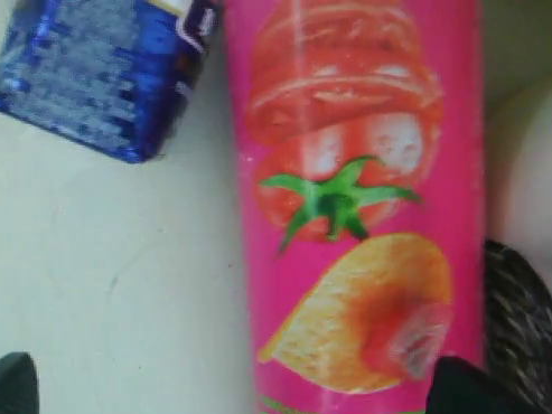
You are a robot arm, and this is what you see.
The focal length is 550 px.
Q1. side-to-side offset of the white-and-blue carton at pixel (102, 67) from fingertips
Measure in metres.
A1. Left: 0.034 m

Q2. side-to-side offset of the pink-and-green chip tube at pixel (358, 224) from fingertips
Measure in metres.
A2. Right: 0.028 m

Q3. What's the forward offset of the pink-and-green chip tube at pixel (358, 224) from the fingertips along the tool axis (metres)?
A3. 0.023 m

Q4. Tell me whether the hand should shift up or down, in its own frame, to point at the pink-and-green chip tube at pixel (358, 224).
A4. Up

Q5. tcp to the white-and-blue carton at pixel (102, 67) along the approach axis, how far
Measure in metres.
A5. 0.044 m

